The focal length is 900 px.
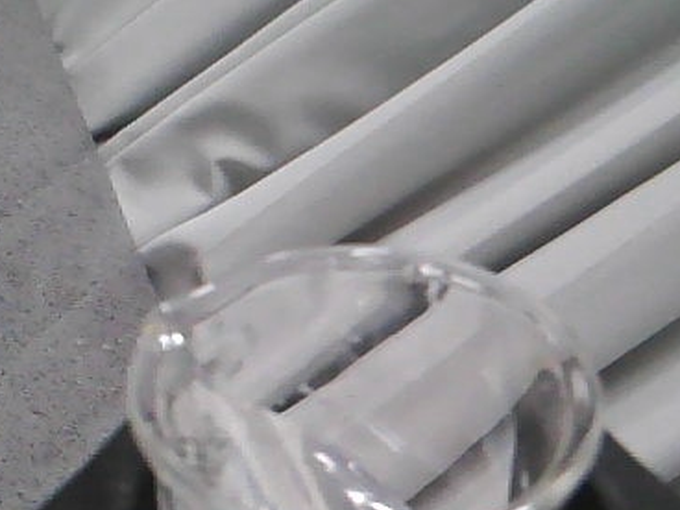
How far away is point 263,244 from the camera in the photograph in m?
0.69

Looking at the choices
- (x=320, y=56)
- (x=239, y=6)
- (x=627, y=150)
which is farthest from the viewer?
(x=239, y=6)

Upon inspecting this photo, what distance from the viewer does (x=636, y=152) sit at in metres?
0.59

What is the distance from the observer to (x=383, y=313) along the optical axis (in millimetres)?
114

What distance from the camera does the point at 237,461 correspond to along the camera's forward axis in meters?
0.11

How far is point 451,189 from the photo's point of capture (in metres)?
0.69

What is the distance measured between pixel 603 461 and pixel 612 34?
0.59 meters

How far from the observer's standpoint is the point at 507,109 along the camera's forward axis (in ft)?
2.17

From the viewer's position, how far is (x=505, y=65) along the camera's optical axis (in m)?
0.64

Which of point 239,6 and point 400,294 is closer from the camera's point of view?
point 400,294

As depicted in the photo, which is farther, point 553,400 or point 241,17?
point 241,17

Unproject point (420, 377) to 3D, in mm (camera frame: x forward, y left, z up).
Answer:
(118, -10, -16)

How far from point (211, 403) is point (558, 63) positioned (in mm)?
582

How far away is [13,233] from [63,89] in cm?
24.8

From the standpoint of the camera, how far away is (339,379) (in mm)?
119

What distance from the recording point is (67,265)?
642mm

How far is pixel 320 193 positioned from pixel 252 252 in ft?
0.23

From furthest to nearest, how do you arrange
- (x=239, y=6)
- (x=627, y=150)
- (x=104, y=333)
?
(x=239, y=6), (x=104, y=333), (x=627, y=150)

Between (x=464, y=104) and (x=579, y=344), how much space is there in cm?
19.1

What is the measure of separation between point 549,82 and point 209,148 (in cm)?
28.6

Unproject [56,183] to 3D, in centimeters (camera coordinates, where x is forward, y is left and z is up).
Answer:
(69.8, 21.7, 5.5)

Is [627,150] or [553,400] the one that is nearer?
[553,400]

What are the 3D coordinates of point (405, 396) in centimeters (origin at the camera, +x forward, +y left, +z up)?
(11.9, -0.9, -1.8)
